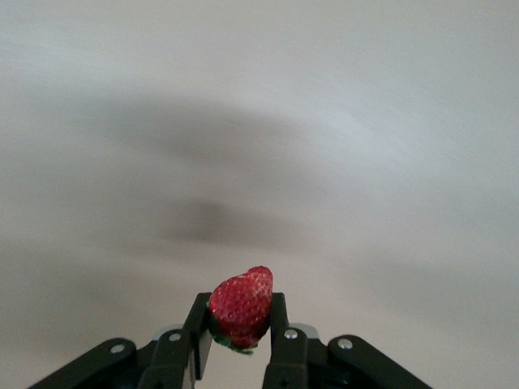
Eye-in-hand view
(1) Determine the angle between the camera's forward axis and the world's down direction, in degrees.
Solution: 13
